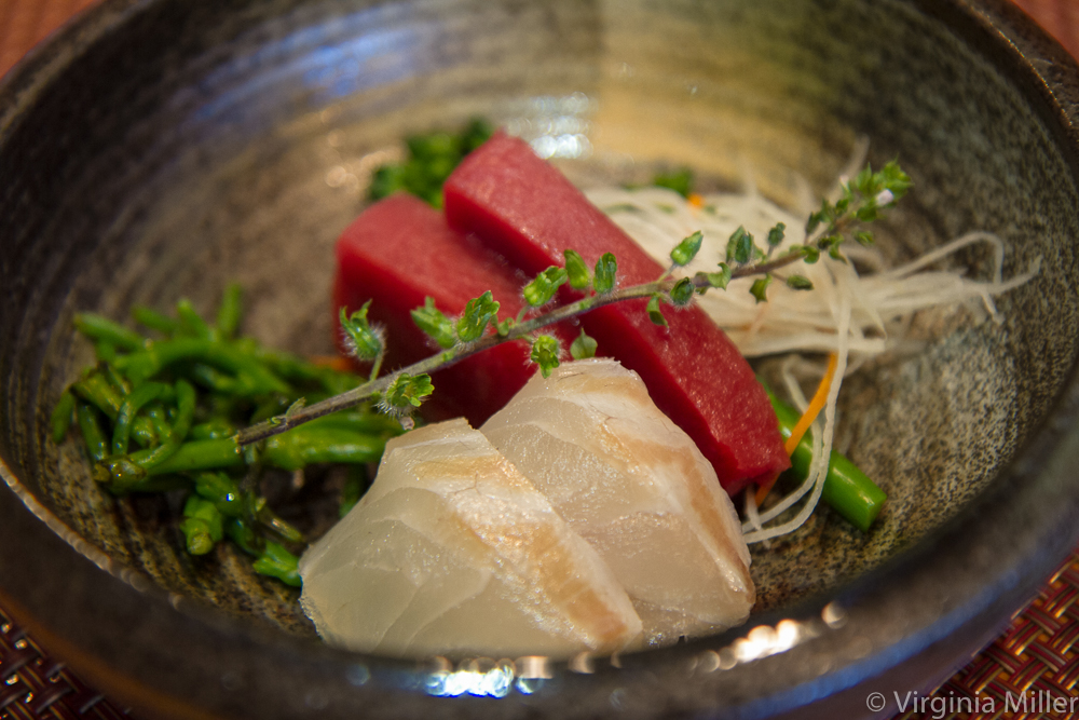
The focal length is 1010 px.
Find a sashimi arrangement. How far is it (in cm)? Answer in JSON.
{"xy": [507, 410], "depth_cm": 13.2}
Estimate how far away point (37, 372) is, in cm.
14.8
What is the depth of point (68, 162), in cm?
16.0
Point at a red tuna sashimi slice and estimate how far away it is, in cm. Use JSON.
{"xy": [623, 330], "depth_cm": 13.9}
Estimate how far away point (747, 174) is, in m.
0.190
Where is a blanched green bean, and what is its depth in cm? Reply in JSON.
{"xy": [837, 477], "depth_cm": 14.1}
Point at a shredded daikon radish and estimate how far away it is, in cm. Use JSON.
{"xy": [803, 314], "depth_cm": 16.0}
